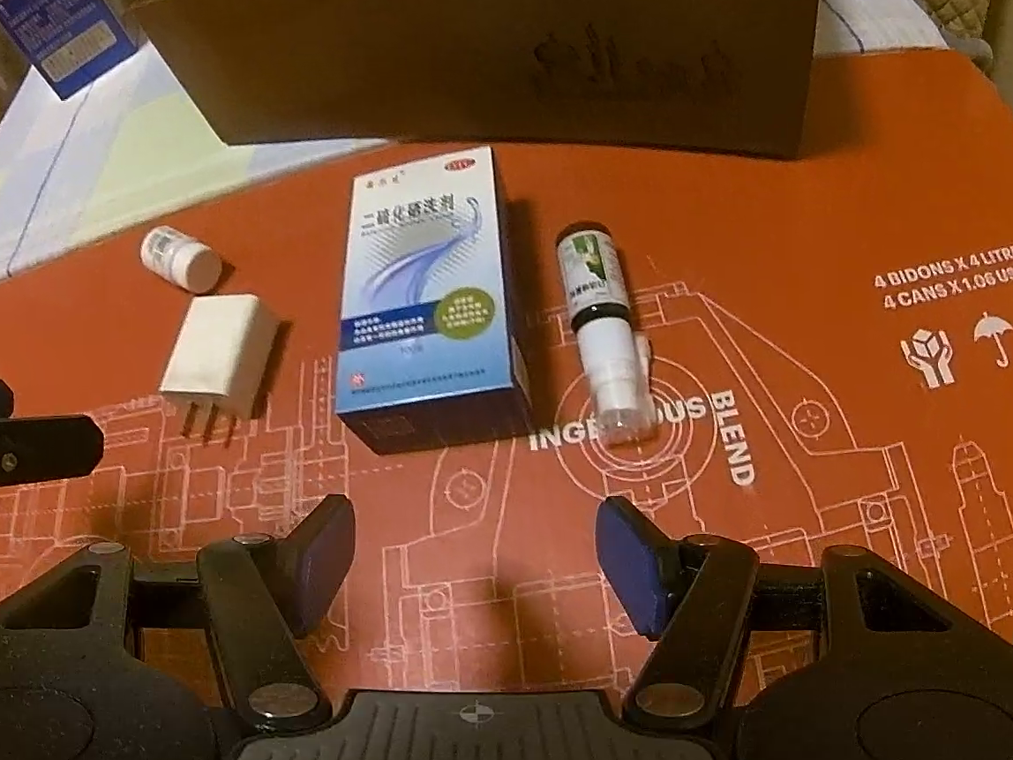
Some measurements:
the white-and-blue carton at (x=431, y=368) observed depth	23 cm.
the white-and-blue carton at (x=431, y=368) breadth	7 cm.
